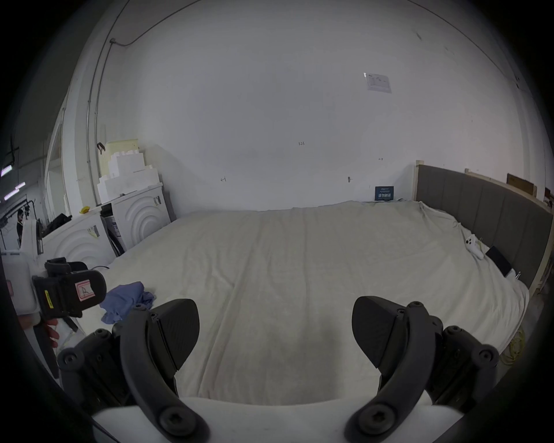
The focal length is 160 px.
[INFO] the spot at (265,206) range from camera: 130.2 centimetres
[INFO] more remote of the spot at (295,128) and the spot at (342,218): The spot at (295,128)
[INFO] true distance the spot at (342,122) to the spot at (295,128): 35.4 centimetres
